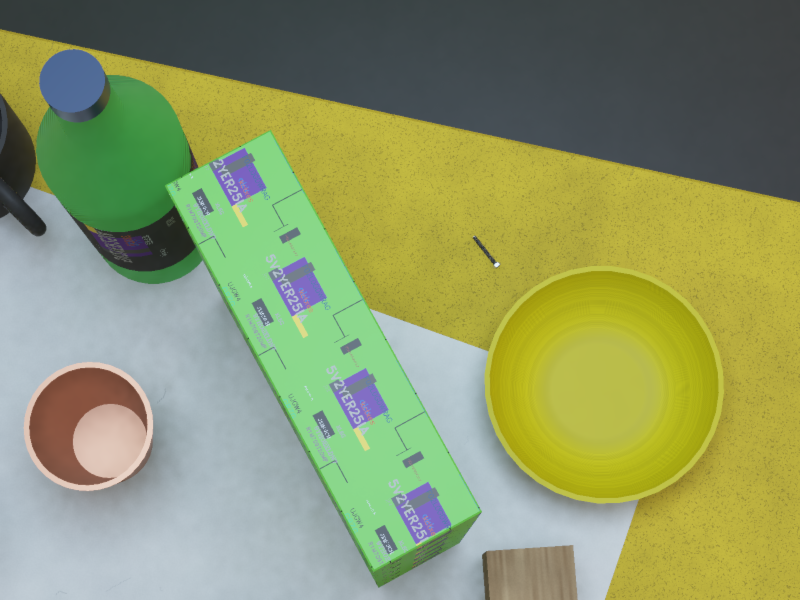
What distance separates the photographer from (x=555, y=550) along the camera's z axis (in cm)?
106.4

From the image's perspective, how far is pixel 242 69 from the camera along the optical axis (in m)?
2.13

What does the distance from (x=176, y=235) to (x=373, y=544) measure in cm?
28.8

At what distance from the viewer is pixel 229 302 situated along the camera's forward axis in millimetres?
848

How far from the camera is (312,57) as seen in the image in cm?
213.7

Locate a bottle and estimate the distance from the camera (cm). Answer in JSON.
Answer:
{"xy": [116, 166], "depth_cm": 92.9}

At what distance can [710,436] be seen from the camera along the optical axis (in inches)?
42.96

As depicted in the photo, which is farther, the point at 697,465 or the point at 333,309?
the point at 697,465

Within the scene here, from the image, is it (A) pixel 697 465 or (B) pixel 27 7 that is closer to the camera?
(A) pixel 697 465

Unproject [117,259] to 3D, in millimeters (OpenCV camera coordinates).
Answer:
(-163, -23, 1080)

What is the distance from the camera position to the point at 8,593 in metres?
1.11

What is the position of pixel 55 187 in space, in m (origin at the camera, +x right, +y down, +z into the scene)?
(-0.176, -0.058, 0.958)

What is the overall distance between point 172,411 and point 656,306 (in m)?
0.30

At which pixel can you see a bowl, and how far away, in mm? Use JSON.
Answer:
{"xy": [604, 384], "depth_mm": 1130}

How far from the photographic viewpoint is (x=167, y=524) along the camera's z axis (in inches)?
44.04

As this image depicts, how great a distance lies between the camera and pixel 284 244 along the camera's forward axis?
85.2 centimetres

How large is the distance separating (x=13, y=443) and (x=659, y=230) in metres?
0.41

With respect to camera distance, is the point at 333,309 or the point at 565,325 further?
the point at 565,325

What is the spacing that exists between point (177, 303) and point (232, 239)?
0.30m
